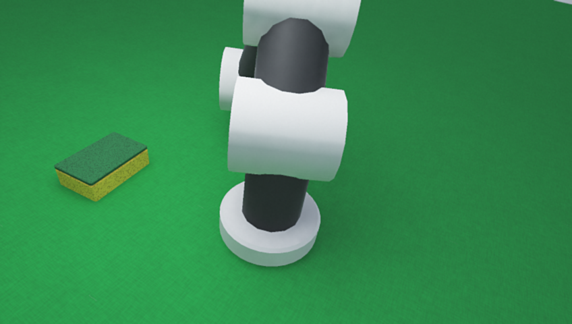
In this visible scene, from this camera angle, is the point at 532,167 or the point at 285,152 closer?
the point at 285,152

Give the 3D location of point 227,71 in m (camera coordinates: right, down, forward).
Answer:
(-0.090, -0.139, 0.511)

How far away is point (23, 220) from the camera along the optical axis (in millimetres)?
417

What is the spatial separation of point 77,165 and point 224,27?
2.698 ft

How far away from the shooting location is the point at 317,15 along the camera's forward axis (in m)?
0.327

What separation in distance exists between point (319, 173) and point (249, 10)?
0.578ft

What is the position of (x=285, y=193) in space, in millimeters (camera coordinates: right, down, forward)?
(0, 36, 376)

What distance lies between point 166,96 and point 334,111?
500 mm

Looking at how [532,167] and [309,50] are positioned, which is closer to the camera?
[309,50]

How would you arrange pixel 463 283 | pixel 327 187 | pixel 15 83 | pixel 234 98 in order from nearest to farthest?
1. pixel 234 98
2. pixel 463 283
3. pixel 327 187
4. pixel 15 83

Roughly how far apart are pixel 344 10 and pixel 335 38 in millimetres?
29

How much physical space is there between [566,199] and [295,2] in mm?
645

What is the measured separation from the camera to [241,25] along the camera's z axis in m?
1.174

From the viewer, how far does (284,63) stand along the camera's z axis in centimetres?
32.8

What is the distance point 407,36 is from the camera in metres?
1.376

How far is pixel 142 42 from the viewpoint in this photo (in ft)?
3.034

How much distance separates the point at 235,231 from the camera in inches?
16.04

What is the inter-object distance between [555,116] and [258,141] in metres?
1.007

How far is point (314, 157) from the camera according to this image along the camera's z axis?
32.8 centimetres

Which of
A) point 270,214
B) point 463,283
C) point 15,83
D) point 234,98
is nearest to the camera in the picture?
point 234,98

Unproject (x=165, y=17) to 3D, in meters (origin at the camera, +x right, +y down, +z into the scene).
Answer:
(-0.410, -0.493, 1.124)

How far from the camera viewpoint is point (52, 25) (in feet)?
3.038
